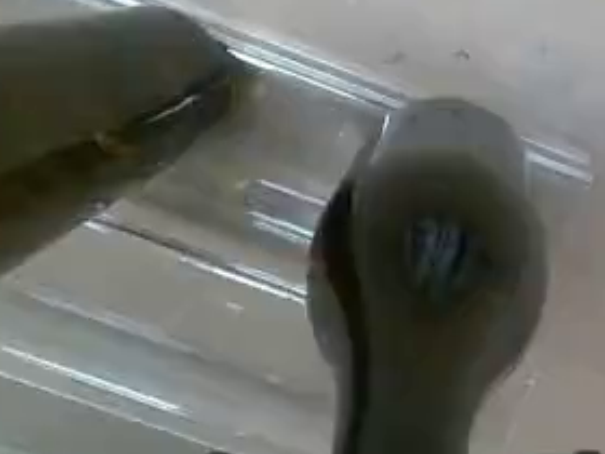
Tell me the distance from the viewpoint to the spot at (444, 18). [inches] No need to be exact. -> 16
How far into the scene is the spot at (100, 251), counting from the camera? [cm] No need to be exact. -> 48
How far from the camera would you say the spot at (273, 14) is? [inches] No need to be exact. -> 17
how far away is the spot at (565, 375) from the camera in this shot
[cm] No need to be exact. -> 45
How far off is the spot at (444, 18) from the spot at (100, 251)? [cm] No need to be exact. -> 22
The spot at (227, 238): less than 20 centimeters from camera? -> Nope
